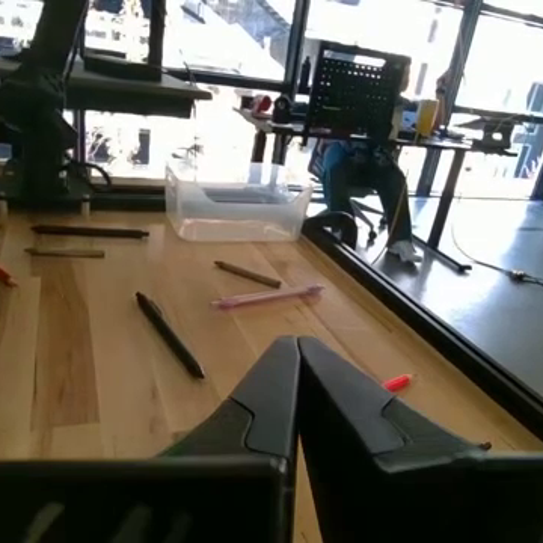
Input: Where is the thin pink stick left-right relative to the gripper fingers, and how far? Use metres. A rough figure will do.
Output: left 0.03 m
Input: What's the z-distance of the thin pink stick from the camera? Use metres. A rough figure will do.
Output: 0.51 m
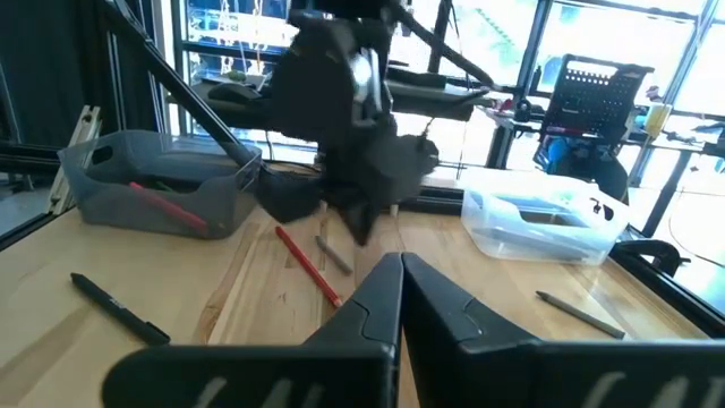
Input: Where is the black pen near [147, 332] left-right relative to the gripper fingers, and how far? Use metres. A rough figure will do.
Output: left 0.18 m
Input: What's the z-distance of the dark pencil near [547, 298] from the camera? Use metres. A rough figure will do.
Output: 0.40 m
